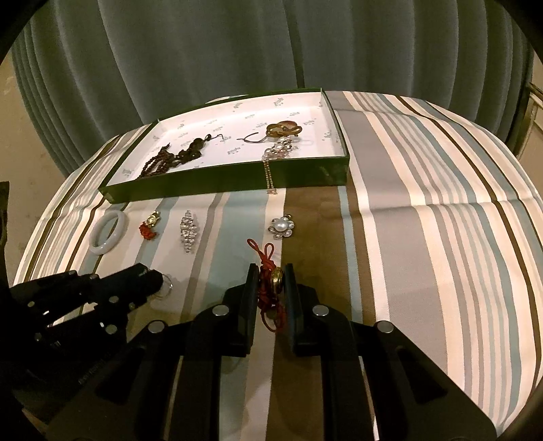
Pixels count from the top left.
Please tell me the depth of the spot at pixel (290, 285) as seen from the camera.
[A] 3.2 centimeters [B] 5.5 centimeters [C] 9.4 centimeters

C

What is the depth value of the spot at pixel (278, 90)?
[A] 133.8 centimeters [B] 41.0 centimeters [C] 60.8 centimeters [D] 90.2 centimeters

C

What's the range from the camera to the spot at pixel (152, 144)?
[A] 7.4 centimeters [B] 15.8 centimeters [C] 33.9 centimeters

C

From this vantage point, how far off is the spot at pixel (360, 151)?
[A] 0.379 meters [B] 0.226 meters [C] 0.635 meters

B

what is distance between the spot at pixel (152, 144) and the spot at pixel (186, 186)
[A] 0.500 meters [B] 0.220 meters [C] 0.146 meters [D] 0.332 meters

B

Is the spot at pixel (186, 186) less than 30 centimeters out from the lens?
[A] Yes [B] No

A

